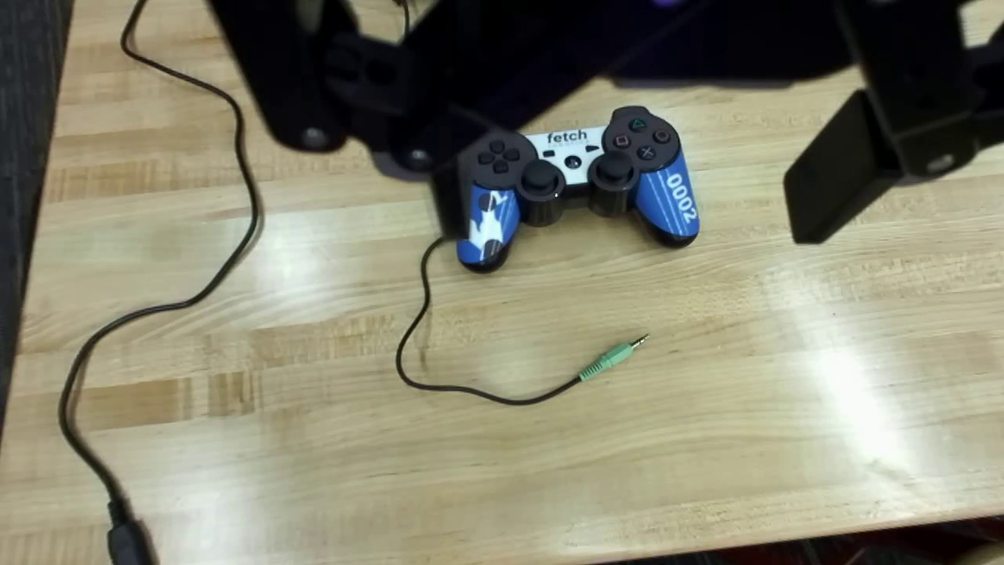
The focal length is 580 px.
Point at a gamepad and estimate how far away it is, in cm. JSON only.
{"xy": [608, 167], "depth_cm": 29.7}
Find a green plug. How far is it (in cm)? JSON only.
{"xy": [618, 354], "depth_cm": 29.3}
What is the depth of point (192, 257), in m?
0.317
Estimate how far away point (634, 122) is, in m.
0.311
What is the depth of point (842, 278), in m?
0.312
